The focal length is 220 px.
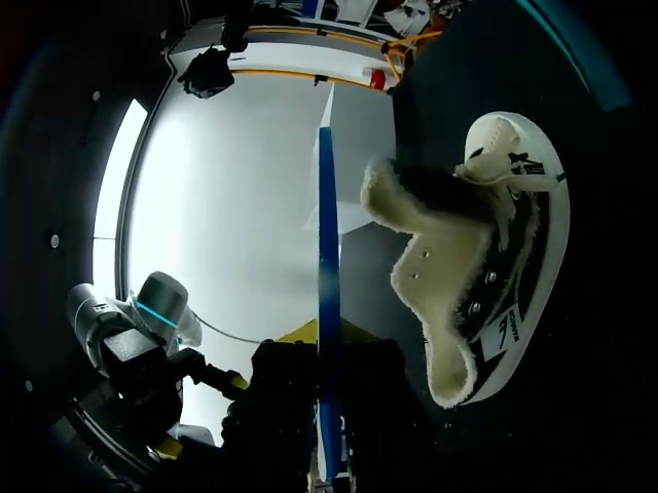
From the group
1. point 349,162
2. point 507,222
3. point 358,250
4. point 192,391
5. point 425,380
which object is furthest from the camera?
point 192,391

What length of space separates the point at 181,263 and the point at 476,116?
1.858m

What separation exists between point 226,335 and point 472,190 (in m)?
1.749

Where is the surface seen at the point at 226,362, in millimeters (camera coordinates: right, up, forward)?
(-853, -969, 1438)

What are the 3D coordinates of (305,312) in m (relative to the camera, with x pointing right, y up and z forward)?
(-0.191, -0.525, 1.590)

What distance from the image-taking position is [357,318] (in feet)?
1.749

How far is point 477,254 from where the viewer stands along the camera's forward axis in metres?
0.094

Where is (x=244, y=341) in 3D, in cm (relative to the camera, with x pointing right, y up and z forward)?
(-66.4, -75.0, 145.1)

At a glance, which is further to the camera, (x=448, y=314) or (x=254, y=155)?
(x=254, y=155)

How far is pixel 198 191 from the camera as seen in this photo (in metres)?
1.428

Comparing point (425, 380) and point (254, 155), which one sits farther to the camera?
point (254, 155)

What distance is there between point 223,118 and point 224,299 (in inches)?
58.04

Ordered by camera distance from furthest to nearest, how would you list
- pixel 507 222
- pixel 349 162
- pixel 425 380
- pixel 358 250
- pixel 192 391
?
1. pixel 192 391
2. pixel 358 250
3. pixel 349 162
4. pixel 425 380
5. pixel 507 222

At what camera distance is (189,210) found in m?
1.421

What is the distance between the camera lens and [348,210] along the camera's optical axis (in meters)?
0.419

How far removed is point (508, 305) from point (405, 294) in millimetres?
81

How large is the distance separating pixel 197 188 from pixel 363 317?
1.574 m

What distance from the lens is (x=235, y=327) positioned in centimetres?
148.6

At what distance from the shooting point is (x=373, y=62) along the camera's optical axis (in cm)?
148.9

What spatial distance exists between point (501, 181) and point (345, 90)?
420 millimetres

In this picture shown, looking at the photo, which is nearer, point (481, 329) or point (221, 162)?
point (481, 329)

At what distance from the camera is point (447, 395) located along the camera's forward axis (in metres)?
0.135

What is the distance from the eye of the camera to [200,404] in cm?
124.8
